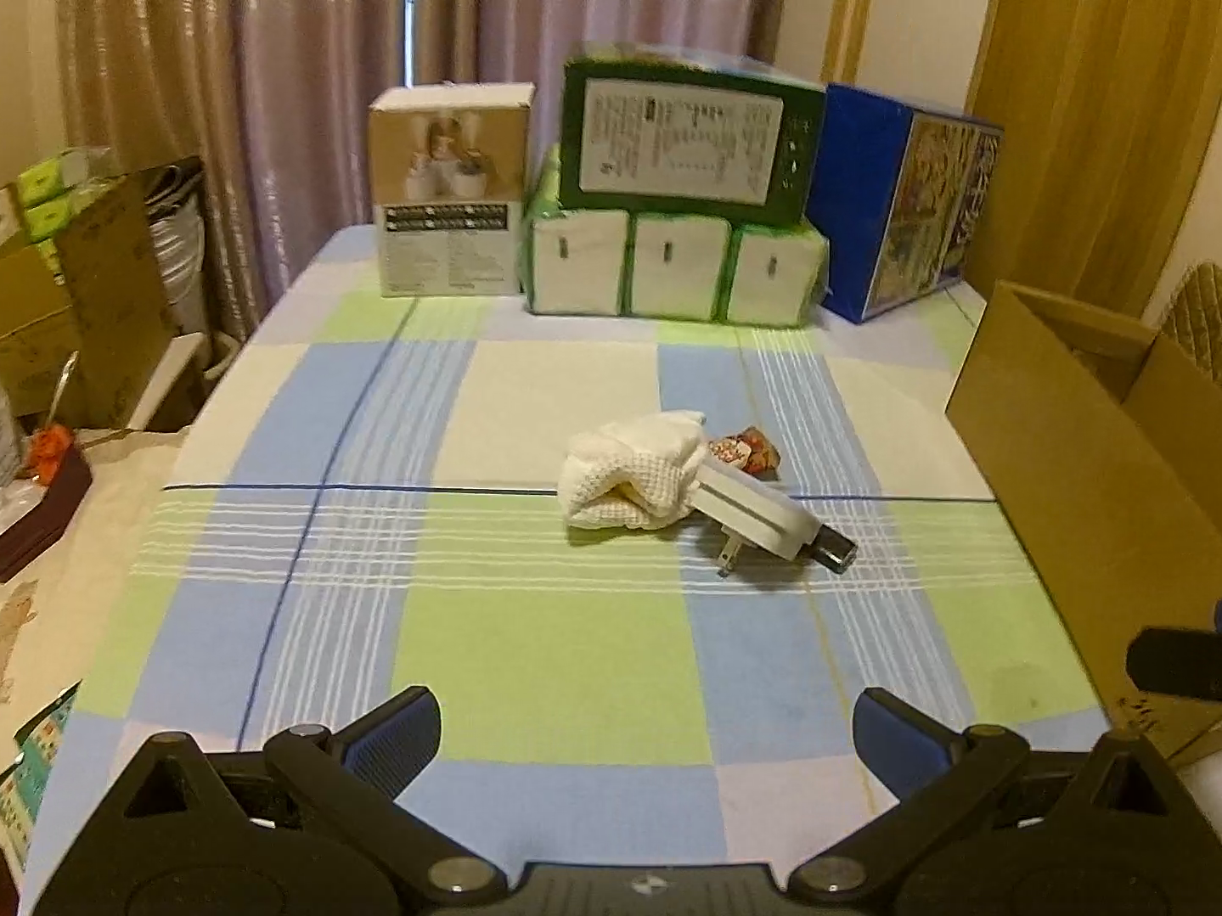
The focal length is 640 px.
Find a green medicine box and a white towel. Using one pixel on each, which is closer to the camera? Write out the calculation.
Green medicine box: at (667, 132), depth ≈ 40.9 cm
White towel: at (624, 473), depth ≈ 33.4 cm
Depths: 33.4 < 40.9
Closer: white towel
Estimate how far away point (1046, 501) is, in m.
0.358
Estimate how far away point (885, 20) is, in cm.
68.8
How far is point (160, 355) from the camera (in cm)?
97.8
